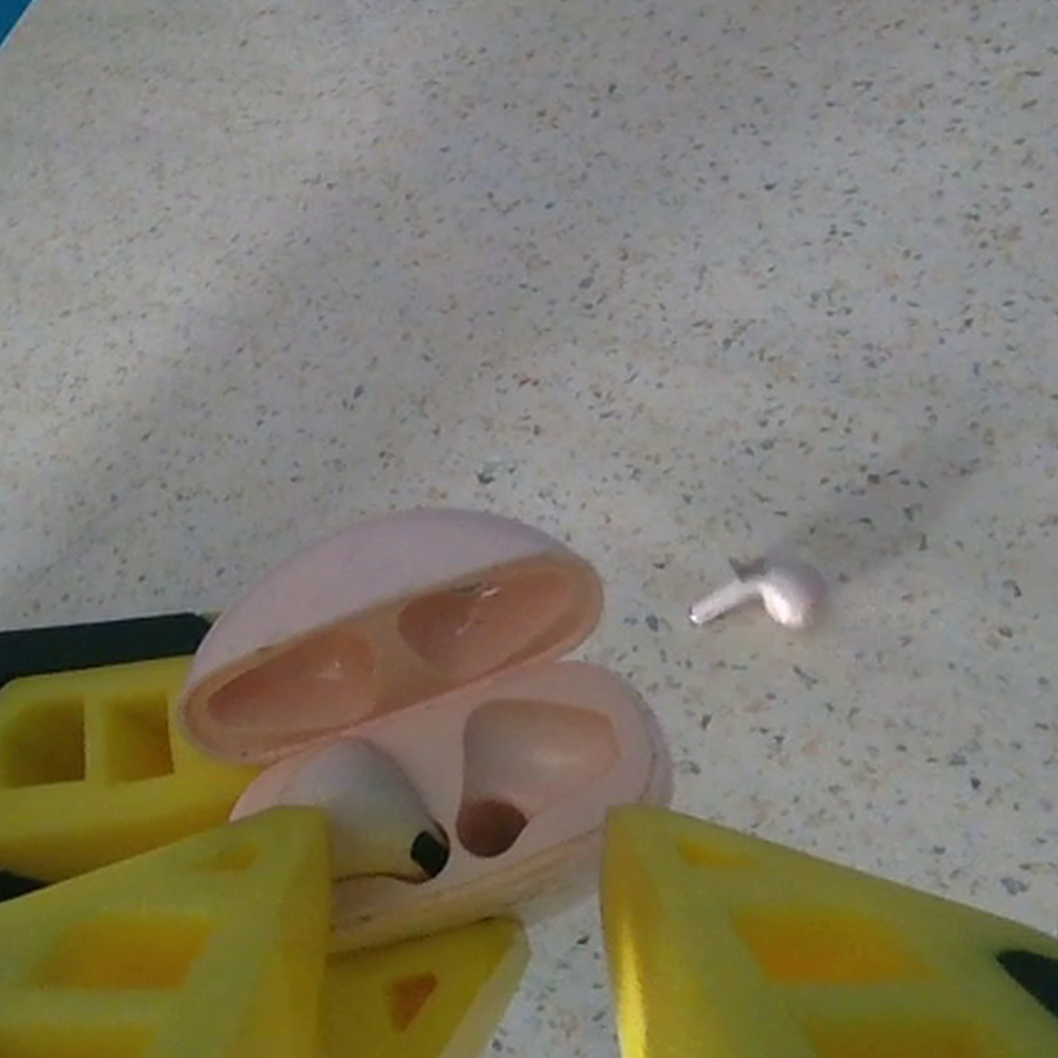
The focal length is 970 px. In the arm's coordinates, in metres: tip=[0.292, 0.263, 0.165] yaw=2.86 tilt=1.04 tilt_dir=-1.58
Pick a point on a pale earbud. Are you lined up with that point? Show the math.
Pale earbud: pixel (386, 831)
Where the gripper would land if lowered straight down: (477, 859)
Gap right in the image ~ -0.008 m
Gap up in the image ~ 0.002 m
Image right, in the arm's axes = (cos(yaw), sin(yaw)) = (cos(2.86), sin(2.86)) = (-0.961, 0.278)
Image up, in the arm's axes = (-sin(yaw), cos(yaw)) = (-0.278, -0.961)
Move = gap right * image right + gap up * image up = -0.008 * (-0.961, 0.278) + 0.002 * (-0.278, -0.961) = (0.007, -0.004) m
Goal = tip + move = (0.292, 0.263) + (0.007, -0.004) = (0.299, 0.259) m
Distance to move = sqrt(0.007**2 + (-0.004)**2) = 0.008 m
Lined up (within 0.02 m)? 0.008 < 0.02, so yes
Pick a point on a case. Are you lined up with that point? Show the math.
Case: pixel (414, 634)
Where the gripper would land if lowered straight down: (477, 859)
Gap right in the image ~ -0.004 m
Gap up in the image ~ 0.022 m
Image right, in the arm's axes = (cos(yaw), sin(yaw)) = (cos(2.86), sin(2.86)) = (-0.961, 0.278)
Image up, in the arm's axes = (-sin(yaw), cos(yaw)) = (-0.278, -0.961)
Move = gap right * image right + gap up * image up = -0.004 * (-0.961, 0.278) + 0.022 * (-0.278, -0.961) = (-0.002, -0.022) m
Goal = tip + move = (0.292, 0.263) + (-0.002, -0.022) = (0.290, 0.241) m
Distance to move = sqrt((-0.002)**2 + (-0.022)**2) = 0.022 m
Lined up (within 0.02 m)? 0.022 >= 0.02, so no
